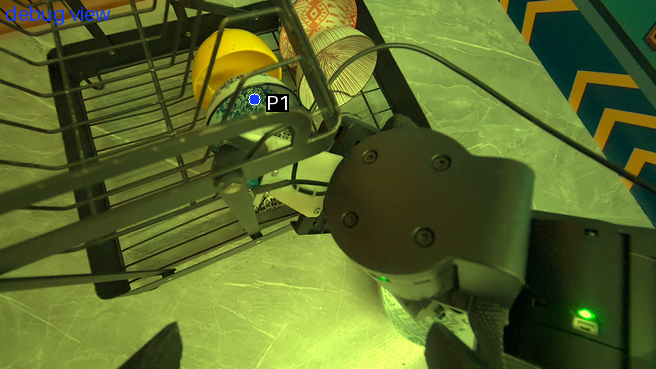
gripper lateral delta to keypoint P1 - Left: 4.9 centimetres.
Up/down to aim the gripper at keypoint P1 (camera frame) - Up.
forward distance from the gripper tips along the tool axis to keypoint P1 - 20.8 centimetres.
